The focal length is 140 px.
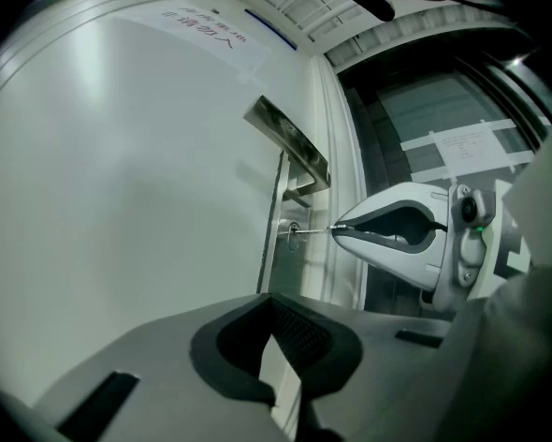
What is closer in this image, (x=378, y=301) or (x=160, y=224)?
(x=160, y=224)

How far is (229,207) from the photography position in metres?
0.141

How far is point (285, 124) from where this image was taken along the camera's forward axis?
0.111 m

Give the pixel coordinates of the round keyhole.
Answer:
(294, 236)

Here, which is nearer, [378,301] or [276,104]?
[276,104]

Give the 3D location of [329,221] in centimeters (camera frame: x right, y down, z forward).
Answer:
(8.7, 0.0, 22.2)

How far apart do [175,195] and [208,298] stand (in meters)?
0.099

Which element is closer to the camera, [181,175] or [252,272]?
[181,175]

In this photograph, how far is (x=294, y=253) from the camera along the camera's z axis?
187mm

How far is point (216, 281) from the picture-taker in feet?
0.399

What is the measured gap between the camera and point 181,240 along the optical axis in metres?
0.107

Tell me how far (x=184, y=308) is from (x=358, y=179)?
1.255ft

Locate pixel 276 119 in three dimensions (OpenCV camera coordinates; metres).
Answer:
(0.001, -0.086, 0.106)

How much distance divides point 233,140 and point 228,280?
157 mm

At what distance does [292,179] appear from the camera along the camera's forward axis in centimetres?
19.5

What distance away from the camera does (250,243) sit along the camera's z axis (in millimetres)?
153

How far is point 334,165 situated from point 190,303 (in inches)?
12.29

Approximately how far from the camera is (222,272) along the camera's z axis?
0.127 metres
